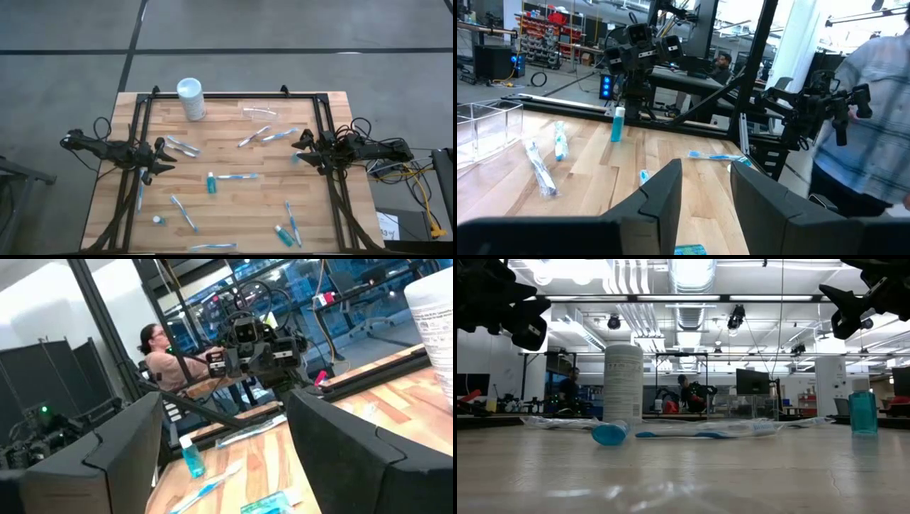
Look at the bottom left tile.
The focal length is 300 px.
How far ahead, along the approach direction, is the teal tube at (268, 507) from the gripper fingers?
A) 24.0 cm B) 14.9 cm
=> A
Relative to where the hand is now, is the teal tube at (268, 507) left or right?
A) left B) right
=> B
